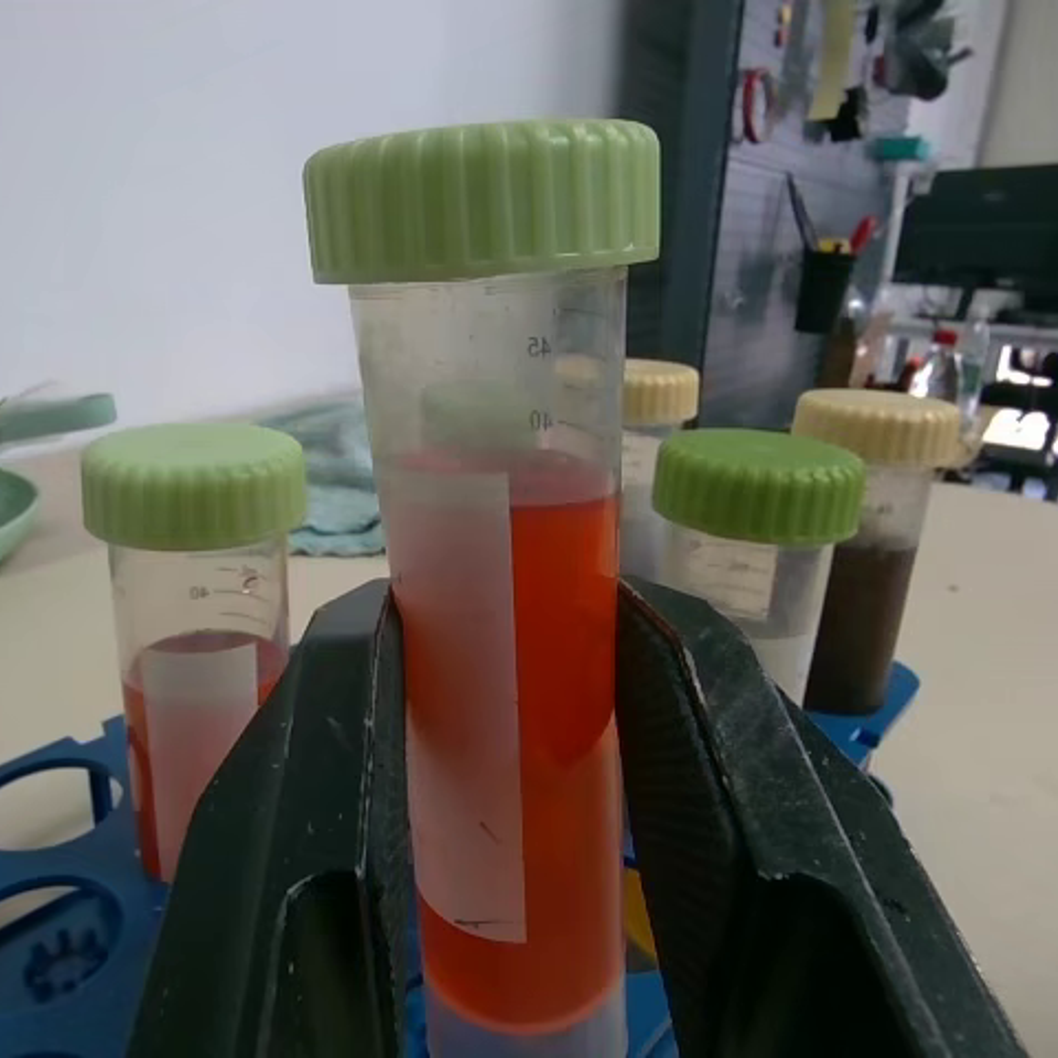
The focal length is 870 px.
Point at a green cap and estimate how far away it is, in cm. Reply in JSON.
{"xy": [510, 197], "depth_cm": 7.0}
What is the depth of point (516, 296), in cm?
7.8
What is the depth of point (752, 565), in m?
0.14
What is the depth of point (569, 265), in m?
0.07
